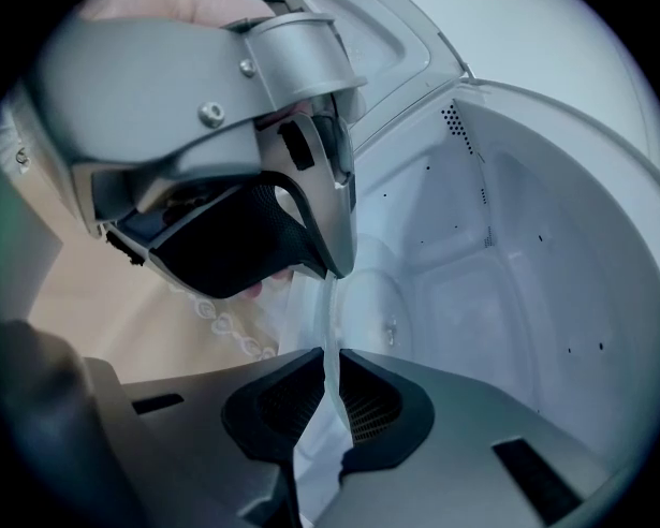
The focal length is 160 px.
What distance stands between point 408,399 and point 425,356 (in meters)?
0.267

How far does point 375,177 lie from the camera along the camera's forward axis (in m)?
0.167

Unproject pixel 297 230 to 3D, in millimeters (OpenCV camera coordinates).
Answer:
(-24, -25, 119)

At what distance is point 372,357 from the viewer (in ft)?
0.228

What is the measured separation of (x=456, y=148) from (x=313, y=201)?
159 millimetres

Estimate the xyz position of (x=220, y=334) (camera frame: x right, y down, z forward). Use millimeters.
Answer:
(-89, 57, 111)

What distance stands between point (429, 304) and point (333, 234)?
279 millimetres

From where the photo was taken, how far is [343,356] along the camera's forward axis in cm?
7.4

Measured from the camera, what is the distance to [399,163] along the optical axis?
14.8 centimetres

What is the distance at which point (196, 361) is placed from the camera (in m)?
0.090

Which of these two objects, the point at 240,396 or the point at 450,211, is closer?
the point at 240,396

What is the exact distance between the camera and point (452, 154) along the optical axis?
0.126 meters

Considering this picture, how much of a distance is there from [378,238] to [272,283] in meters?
0.172

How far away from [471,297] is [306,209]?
304 millimetres

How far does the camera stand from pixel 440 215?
0.212m

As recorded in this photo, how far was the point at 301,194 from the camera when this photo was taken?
0.297 feet

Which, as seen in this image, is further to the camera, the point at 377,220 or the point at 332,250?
the point at 377,220

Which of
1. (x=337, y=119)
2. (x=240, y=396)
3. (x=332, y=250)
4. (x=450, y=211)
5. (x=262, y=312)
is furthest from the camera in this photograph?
(x=450, y=211)

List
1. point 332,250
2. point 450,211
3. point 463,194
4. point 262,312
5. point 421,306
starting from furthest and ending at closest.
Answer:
point 421,306 > point 450,211 > point 463,194 > point 262,312 > point 332,250

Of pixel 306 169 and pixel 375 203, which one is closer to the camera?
pixel 306 169

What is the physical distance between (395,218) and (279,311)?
204mm

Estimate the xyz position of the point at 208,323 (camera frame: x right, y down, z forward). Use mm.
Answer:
(-97, 47, 108)

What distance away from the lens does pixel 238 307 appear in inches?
5.15
